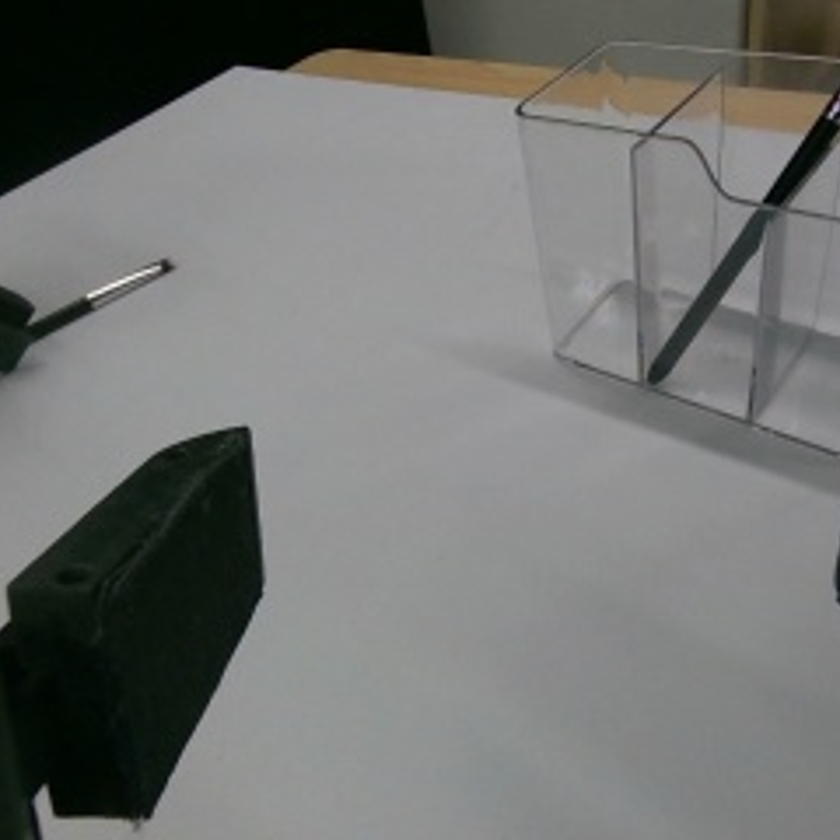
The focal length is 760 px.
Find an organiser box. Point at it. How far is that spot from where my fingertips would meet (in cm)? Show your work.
Where the fingertips would meet: pixel (541, 464), depth ≈ 11.2 cm
Organiser box: pixel (666, 127), depth ≈ 22.6 cm
Ahead = object depth − fingertip depth = 22.6 − 11.2 = 11.4 cm
Right of the fingertips ≈ 4.6 cm
Down from the fingertips ≈ -9.3 cm
Distance = √(ahead² + right² + down²) = √(11.4² + 4.6² + (-9.3)²) = 15.4 cm
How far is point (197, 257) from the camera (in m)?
0.420
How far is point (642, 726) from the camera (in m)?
0.197
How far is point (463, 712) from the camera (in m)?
0.208
